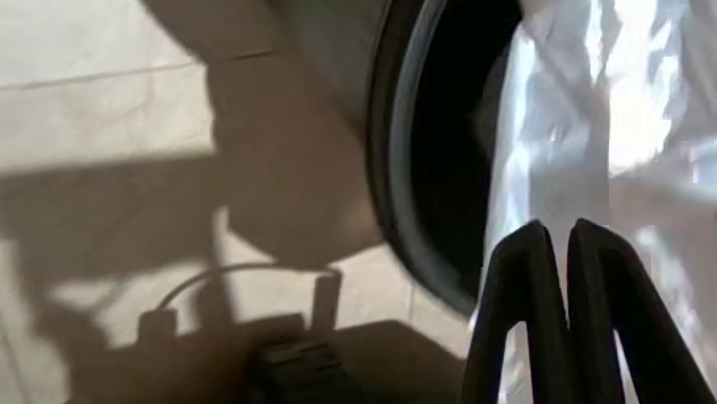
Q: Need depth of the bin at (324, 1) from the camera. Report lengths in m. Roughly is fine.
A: 0.32 m.
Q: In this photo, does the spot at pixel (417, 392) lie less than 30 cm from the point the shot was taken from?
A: No.
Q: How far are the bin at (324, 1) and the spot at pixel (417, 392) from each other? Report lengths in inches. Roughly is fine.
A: 21 in.
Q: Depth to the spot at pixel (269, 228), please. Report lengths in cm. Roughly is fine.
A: 63 cm.
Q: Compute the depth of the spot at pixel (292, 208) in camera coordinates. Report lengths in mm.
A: 625 mm.
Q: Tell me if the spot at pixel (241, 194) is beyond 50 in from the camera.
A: No.
